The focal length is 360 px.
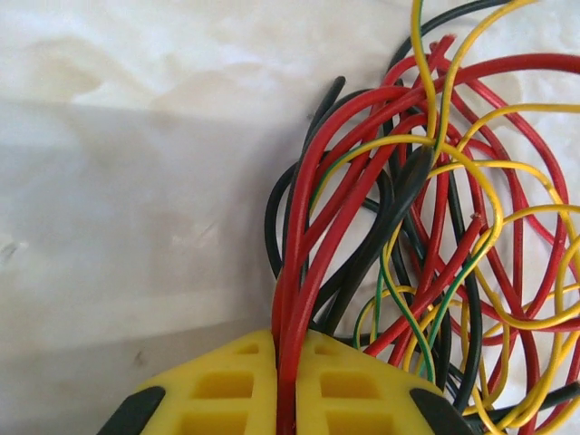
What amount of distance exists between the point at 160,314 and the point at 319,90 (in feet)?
0.254

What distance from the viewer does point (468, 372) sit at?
0.109m

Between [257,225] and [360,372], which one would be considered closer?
[360,372]

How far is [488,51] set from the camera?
14.2 cm

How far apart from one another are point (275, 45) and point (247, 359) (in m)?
0.084

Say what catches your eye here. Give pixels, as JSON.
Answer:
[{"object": "cables", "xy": [427, 227]}]

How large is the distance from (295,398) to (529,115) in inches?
6.25

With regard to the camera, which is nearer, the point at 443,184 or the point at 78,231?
the point at 78,231

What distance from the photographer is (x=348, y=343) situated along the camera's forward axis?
0.361ft

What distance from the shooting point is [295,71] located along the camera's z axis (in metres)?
0.104

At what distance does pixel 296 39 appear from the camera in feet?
0.342

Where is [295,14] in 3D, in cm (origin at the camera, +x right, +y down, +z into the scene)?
(0.4, -6.1, 10.4)

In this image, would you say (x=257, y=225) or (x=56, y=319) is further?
(x=257, y=225)

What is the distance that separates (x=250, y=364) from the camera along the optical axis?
0.073 m

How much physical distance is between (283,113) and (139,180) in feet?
0.144

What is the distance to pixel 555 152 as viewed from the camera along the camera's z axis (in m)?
0.162

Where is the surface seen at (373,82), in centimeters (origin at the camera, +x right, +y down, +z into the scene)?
(2.9, -4.5, 11.7)

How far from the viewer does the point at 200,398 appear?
0.063 meters
